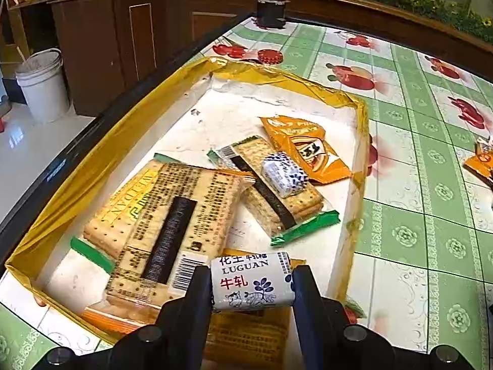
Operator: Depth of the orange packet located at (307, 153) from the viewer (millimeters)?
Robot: The orange packet located at (307, 153) sits about 266 millimeters away.
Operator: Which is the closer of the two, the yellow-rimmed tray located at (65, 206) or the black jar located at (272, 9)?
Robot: Going with the yellow-rimmed tray.
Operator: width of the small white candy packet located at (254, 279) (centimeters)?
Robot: Approximately 3 centimeters.
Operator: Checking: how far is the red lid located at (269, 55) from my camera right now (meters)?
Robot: 0.43 meters or so.
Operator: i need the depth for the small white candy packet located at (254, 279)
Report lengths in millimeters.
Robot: About 113 millimeters from the camera.
